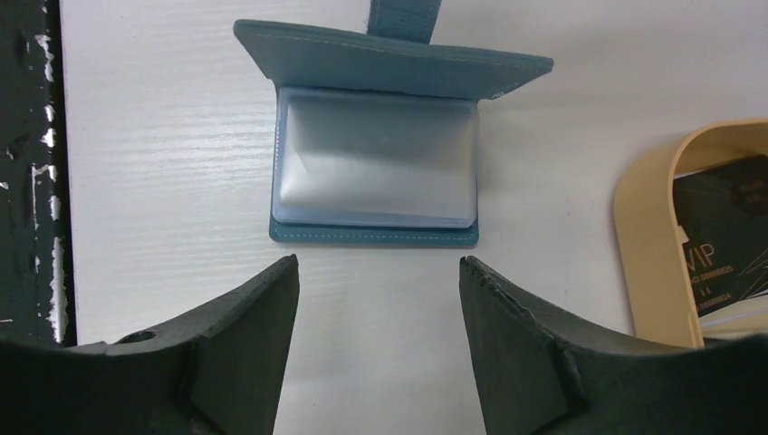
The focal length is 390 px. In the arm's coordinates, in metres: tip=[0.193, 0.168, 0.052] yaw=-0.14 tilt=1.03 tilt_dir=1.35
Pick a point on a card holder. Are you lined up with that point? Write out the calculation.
Card holder: at (374, 178)
Spot straight below the gripper: (366, 265)
Error right in the image: about 0.002 m
Error up in the image: about 0.039 m
Image right, in the arm's axes = (cos(yaw), sin(yaw)) = (cos(-0.14), sin(-0.14)) = (0.990, -0.140)
Image up, in the arm's axes = (-sin(yaw), cos(yaw)) = (0.140, 0.990)
Move = error right * image right + error up * image up = 0.002 * (0.990, -0.140) + 0.039 * (0.140, 0.990) = (0.007, 0.038) m
Goal = tip + move = (0.193, 0.168) + (0.007, 0.038) = (0.200, 0.206) m
Length of the move = sqrt(0.007^2 + 0.038^2) = 0.039 m
Lined up (within 0.02 m)? 0.039 >= 0.02, so no
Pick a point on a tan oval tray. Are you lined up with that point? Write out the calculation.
Tan oval tray: at (729, 140)
Spot straight below the gripper: (366, 265)
Error right in the image: about 0.183 m
Error up in the image: about 0.063 m
Image right, in the arm's axes = (cos(yaw), sin(yaw)) = (cos(-0.14), sin(-0.14)) = (0.990, -0.140)
Image up, in the arm's axes = (-sin(yaw), cos(yaw)) = (0.140, 0.990)
Move = error right * image right + error up * image up = 0.183 * (0.990, -0.140) + 0.063 * (0.140, 0.990) = (0.190, 0.037) m
Goal = tip + move = (0.193, 0.168) + (0.190, 0.037) = (0.383, 0.205) m
Length of the move = sqrt(0.190^2 + 0.037^2) = 0.194 m
Lined up (within 0.02 m)? 0.194 >= 0.02, so no
